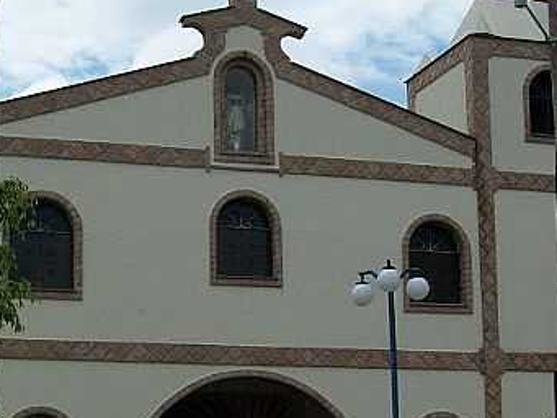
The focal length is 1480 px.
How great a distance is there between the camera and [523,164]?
86.9 ft

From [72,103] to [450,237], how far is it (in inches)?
274

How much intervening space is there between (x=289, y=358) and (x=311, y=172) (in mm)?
3221

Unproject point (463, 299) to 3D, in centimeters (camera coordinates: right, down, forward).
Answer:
(318, 157, 2553)

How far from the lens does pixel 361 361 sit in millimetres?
24658

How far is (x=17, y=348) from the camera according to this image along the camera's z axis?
22.9 meters

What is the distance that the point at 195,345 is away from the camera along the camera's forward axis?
78.4 ft

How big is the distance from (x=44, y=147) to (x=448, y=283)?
24.0 feet

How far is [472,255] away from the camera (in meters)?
25.7

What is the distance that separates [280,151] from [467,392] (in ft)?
17.1

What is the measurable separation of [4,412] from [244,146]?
20.0 feet

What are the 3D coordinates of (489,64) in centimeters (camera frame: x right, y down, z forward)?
(373, -255, 2652)

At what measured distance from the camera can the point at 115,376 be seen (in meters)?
23.4

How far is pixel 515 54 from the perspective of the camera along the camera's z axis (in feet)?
87.7

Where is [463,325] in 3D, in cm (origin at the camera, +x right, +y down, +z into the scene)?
(316, 200, 2531)

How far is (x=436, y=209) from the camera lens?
25.8 metres

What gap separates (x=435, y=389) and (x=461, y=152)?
425 centimetres

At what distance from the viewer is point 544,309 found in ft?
84.9
